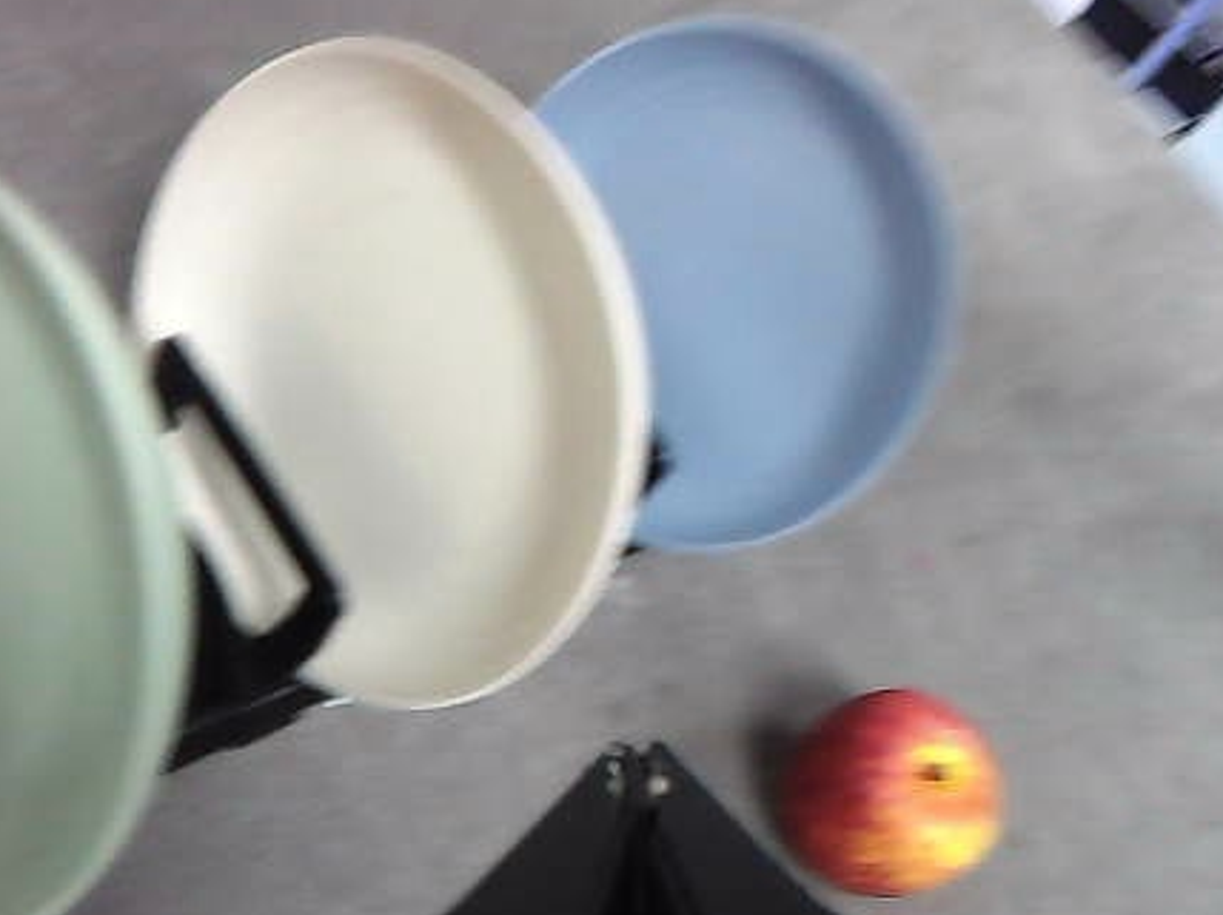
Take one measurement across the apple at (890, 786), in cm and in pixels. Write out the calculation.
Real span ≈ 7.3 cm
Edge pixels: (890, 691), (890, 893)
Apparent span = 893 − 691 = 202 px
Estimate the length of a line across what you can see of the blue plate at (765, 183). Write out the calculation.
Real span ≈ 19.1 cm
Edge pixels: (709, 21), (823, 513)
Apparent span = √((823 − 709)² + (513 − 21)²) = 505 px
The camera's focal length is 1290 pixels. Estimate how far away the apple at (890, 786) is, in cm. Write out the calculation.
Distance = focal length × real span ÷ apparent span = 1290 × 7.3 ÷ 202 = 46.6 cm
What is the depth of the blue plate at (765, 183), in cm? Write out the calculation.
Distance = focal length × real span ÷ apparent span = 1290 × 19.1 ÷ 505 = 48.8 cm
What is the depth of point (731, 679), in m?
0.535
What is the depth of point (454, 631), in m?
0.395
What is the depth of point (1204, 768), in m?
0.620
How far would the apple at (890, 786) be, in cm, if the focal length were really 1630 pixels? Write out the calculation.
Distance = focal length × real span ÷ apparent span = 1630 × 7.3 ÷ 202 = 58.9 cm
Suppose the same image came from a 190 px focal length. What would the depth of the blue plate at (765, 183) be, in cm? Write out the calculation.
Distance = focal length × real span ÷ apparent span = 190 × 19.1 ÷ 505 = 7.2 cm
